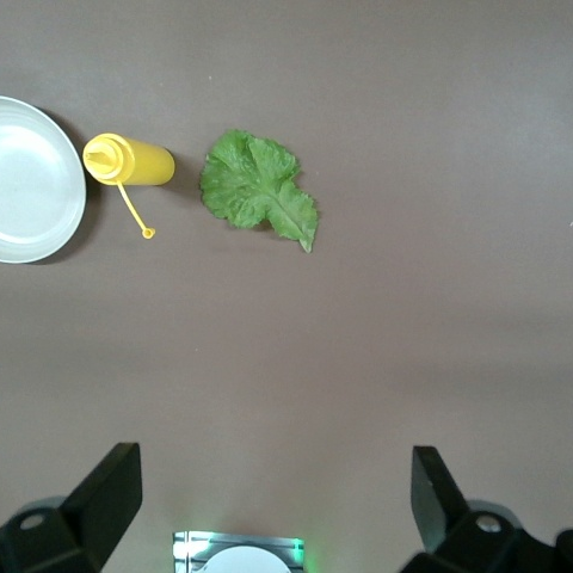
Which way, left or right in the image, would the yellow squeeze bottle at (118,160) be shoved if the lettuce were pushed straight into it? Answer: left
If the gripper moved a little to the left in this view, would it get closer to the lettuce? Answer: yes
Imagine wiping the image blank with a sideways stroke beginning at the right border. Does the yellow squeeze bottle at (118,160) vanish ahead of the centre point? Answer: no
